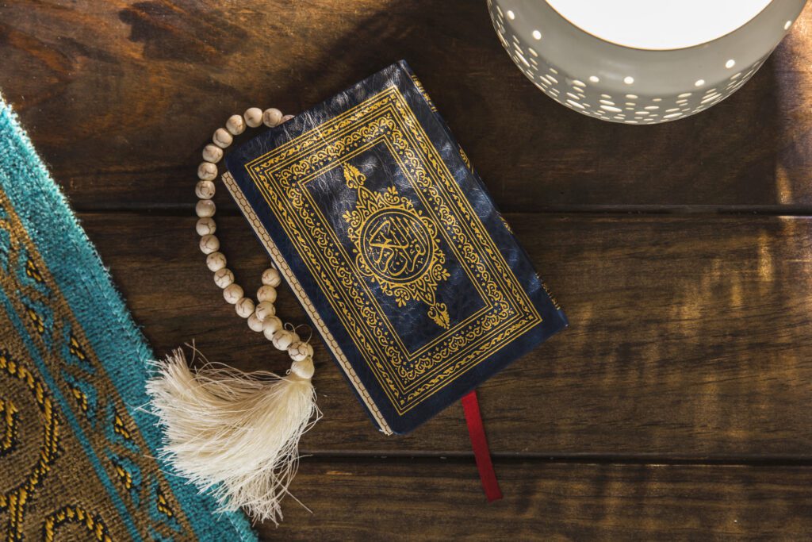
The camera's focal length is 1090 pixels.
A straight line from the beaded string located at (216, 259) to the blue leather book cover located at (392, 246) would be 79 millimetres long.
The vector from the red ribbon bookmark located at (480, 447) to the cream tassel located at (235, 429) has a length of 112 millimetres.
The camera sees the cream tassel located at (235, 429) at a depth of 489 millimetres.
